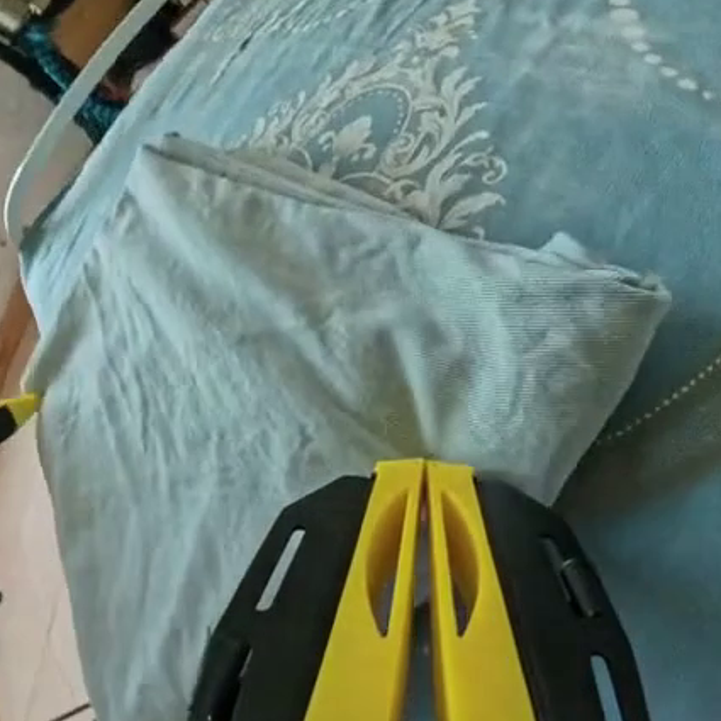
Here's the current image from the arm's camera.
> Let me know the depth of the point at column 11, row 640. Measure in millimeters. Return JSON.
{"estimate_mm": 1786}
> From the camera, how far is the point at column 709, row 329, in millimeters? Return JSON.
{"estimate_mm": 172}
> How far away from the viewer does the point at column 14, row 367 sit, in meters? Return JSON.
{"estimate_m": 2.657}
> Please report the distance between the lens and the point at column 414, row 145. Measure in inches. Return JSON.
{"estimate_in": 12.3}
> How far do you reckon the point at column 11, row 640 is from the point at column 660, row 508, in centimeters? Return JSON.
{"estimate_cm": 281.7}
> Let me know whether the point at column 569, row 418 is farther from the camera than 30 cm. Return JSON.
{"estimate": false}
